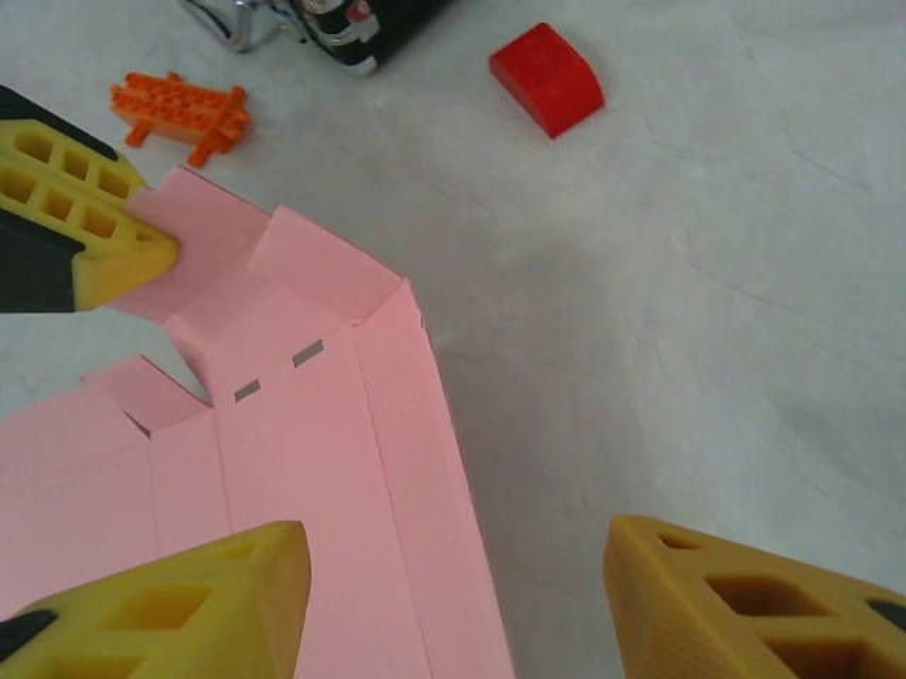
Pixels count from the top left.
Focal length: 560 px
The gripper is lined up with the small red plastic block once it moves 4.4 cm right and 7.3 cm up.
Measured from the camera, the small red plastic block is 27.4 cm away.
